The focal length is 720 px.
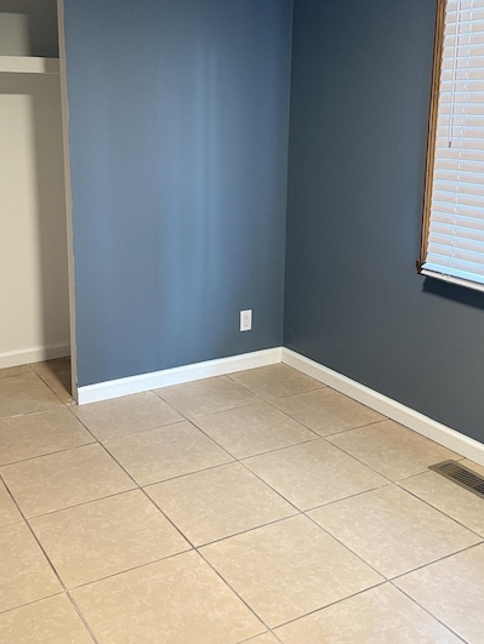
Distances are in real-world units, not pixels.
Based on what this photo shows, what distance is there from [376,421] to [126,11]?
229 centimetres

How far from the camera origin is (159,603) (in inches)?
89.6

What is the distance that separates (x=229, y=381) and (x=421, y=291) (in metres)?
1.22

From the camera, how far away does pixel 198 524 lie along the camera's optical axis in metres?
2.68

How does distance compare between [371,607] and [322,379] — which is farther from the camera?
[322,379]

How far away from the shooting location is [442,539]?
8.68 feet

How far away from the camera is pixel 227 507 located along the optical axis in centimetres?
279

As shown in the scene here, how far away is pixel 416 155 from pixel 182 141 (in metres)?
1.16

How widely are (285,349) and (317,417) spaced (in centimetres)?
75

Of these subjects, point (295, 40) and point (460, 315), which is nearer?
point (460, 315)

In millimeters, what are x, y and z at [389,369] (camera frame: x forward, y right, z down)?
(3518, 707, 219)

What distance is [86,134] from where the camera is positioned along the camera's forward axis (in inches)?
129

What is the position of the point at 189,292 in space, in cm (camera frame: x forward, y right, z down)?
(382, -28, -16)

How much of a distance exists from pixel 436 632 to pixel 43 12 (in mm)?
3407

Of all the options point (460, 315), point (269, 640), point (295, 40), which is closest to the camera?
point (269, 640)

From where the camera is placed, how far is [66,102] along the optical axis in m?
3.18

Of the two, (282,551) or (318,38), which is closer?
(282,551)

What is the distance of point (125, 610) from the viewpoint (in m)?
2.24

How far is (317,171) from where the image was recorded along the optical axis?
375cm

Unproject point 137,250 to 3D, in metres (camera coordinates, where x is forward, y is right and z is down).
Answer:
(3.59, -0.53, -0.36)

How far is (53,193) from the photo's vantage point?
3998 mm

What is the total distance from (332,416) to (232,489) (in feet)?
2.77

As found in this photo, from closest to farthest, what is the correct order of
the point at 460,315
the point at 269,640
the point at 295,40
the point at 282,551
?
the point at 269,640 → the point at 282,551 → the point at 460,315 → the point at 295,40
